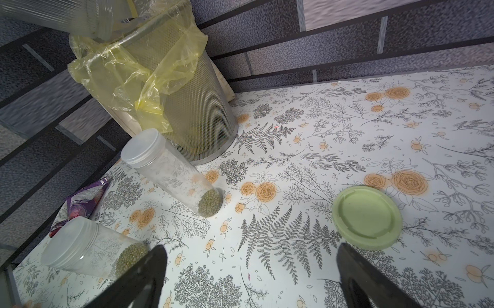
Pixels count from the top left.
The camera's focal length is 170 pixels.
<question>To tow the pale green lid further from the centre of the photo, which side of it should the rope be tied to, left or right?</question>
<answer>right</answer>
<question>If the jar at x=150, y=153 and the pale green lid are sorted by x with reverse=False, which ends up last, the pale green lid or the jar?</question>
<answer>the pale green lid</answer>
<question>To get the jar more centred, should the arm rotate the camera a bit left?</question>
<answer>yes</answer>
